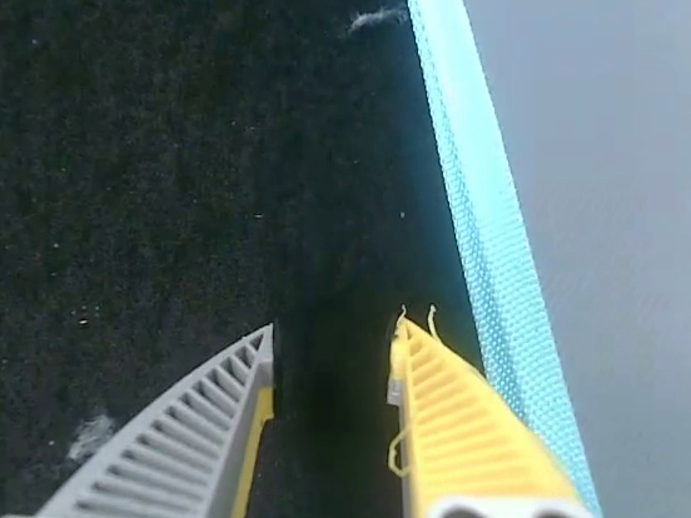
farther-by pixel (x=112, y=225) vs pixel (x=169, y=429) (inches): 1.9
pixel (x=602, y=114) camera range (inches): 6.1
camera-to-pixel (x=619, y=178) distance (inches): 6.0
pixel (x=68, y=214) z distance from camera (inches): 5.6
